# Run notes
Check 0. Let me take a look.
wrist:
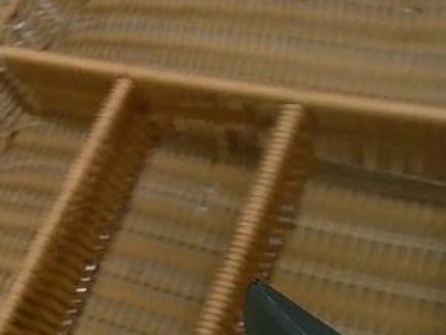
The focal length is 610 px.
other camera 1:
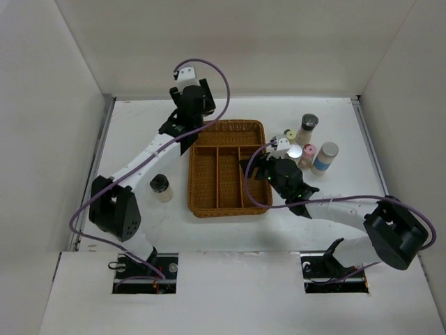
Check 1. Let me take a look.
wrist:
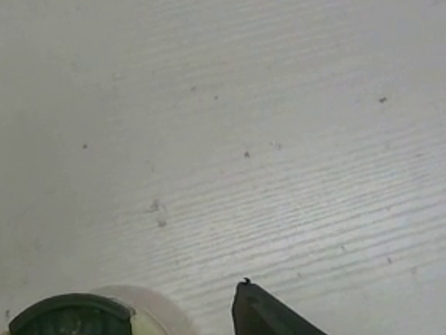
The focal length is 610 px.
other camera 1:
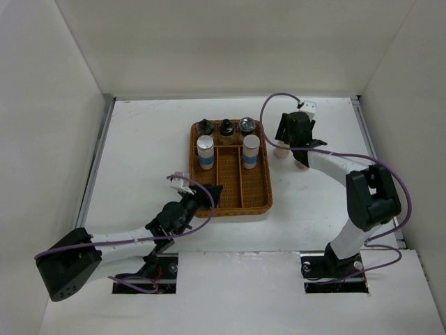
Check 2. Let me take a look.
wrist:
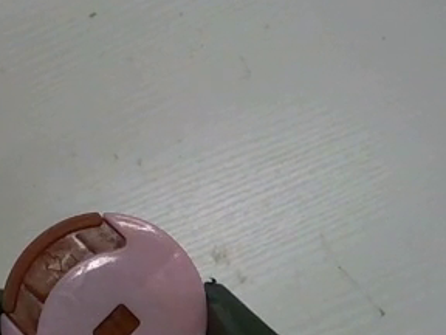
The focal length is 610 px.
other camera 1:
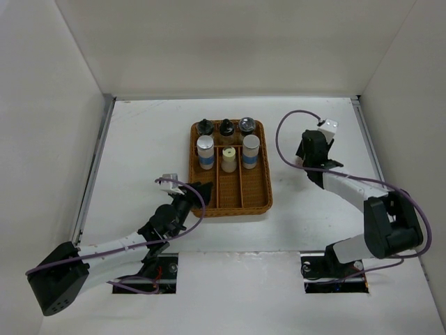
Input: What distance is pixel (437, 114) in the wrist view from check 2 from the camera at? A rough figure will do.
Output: 28 cm
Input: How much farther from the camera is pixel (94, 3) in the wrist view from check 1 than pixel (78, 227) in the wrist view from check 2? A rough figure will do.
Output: 15 cm
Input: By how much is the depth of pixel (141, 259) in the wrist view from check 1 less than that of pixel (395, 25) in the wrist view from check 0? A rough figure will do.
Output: 8 cm
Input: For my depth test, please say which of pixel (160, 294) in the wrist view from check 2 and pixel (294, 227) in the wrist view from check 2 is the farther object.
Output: pixel (294, 227) in the wrist view from check 2
